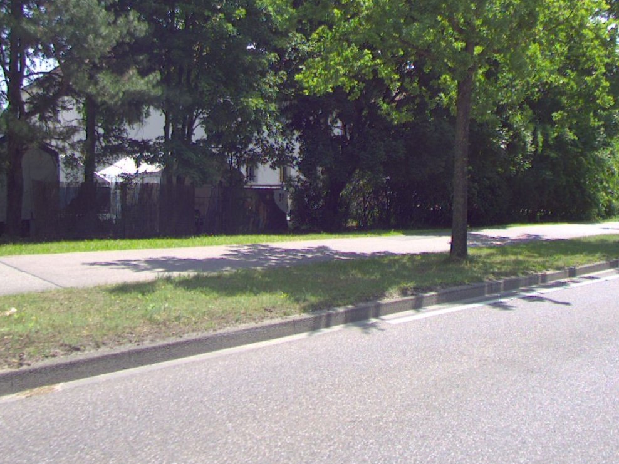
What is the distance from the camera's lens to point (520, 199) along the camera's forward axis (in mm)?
33030

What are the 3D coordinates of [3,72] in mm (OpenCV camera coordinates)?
(-8702, -4351, 16621)

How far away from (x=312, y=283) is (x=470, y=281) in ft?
8.08

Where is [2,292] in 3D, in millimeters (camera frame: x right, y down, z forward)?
(-3783, 726, 7353)

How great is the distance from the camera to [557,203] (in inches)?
1568

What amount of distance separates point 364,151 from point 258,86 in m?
4.05

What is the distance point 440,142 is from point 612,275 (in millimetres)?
10595

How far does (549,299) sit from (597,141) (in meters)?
23.3

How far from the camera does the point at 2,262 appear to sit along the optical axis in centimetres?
932

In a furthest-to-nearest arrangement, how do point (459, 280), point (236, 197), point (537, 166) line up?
point (537, 166) > point (236, 197) > point (459, 280)

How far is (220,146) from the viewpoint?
2160 cm

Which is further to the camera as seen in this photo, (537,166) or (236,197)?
(537,166)

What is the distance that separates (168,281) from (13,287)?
6.57 feet

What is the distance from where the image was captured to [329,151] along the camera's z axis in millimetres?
20430

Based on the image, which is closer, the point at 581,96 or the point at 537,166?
the point at 581,96

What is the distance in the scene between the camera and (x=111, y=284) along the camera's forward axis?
26.2ft

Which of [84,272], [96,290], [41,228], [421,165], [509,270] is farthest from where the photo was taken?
[421,165]

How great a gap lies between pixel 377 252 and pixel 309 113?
10.2 m

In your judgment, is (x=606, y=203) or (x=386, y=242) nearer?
(x=386, y=242)

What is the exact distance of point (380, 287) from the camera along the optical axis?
332 inches

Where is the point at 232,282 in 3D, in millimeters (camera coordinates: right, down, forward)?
(-1073, 668, 8600)

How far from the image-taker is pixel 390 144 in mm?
20692

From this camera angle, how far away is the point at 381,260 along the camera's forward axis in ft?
39.0
